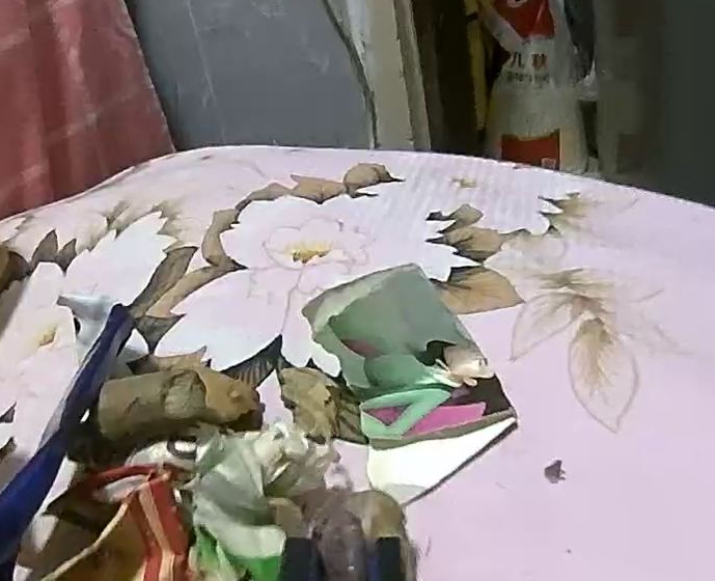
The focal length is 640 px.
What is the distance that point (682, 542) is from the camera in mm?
120

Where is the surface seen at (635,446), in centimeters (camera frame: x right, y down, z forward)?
(6.9, 3.6, 14.3)

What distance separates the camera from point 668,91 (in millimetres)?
877

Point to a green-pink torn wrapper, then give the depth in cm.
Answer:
(412, 364), 17.7 cm

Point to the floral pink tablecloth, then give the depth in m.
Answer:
[661, 489], 0.132 m

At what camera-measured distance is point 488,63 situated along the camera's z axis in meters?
1.462

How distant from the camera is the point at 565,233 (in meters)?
0.224

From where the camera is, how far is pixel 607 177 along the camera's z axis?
54.14 inches

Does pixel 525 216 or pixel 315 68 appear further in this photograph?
pixel 315 68

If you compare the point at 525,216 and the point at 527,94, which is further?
the point at 527,94

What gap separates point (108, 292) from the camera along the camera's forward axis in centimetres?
26.0

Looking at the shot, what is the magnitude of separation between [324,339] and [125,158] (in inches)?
17.70

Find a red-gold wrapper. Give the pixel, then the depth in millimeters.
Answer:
[130, 563], 140 millimeters

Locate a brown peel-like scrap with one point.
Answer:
(352, 535)

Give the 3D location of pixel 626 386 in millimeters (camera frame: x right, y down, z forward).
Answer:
(72, 23, 158)

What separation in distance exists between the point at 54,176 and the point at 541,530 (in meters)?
0.464

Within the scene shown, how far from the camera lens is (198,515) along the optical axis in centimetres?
14.0

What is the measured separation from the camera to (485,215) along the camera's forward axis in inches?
9.34

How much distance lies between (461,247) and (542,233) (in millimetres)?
33

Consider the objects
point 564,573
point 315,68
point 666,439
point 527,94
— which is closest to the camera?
point 564,573
